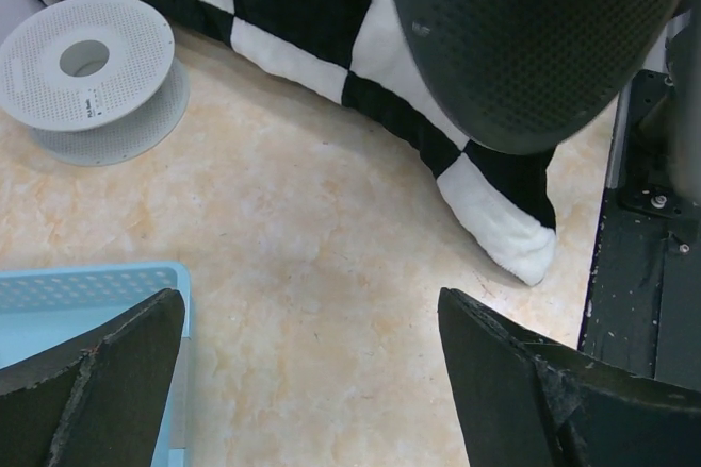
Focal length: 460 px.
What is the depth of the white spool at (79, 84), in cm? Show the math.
Physical size ≈ 18.2 cm
Edges: (4, 109), (173, 55)
Apparent size = √((173 − 4)² + (109 − 55)²) = 177 px
Distance from the camera = focal length × physical size ÷ apparent size = 460 × 18.2 ÷ 177 = 47.3 cm
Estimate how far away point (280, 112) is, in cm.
54.5
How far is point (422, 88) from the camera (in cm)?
42.3
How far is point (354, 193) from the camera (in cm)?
49.8
